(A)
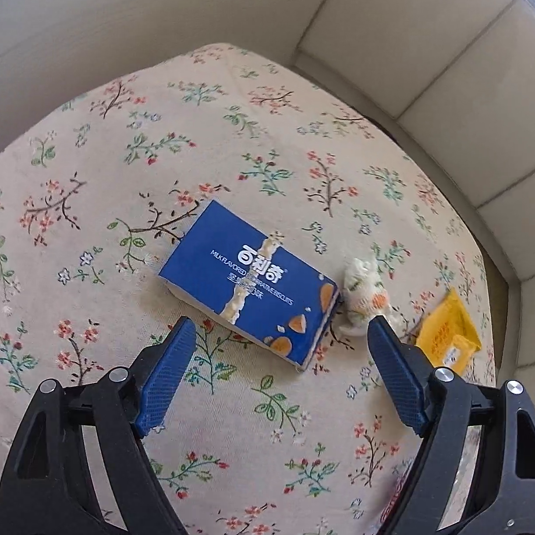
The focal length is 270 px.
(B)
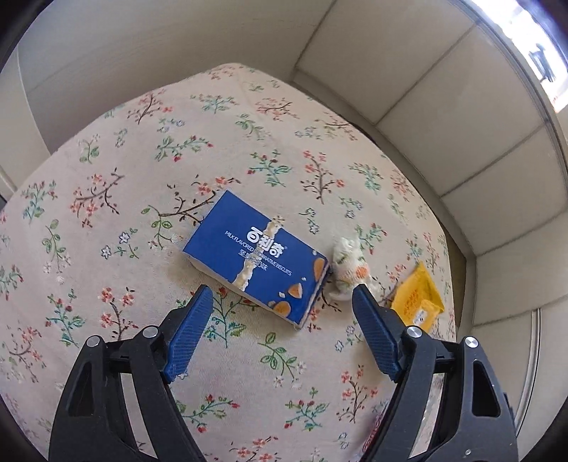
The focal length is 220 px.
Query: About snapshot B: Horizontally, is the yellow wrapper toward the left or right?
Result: right
